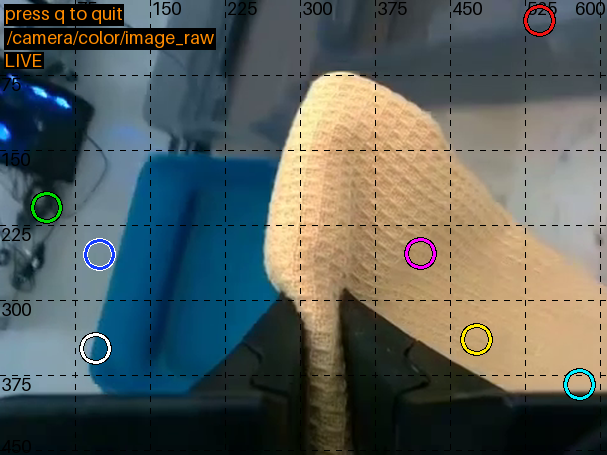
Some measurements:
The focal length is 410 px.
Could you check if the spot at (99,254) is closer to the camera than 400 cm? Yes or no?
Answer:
Yes
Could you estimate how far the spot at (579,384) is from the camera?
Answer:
14.3 cm
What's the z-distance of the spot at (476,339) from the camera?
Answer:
12.5 cm
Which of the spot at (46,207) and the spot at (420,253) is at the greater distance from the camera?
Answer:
The spot at (46,207)
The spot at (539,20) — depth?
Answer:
25.9 cm
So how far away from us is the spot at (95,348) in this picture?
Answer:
30.2 cm
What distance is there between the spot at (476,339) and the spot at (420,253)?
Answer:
3.6 cm
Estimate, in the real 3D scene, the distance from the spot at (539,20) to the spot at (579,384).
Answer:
21.9 cm
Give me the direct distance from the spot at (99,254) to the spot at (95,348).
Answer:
171.8 cm
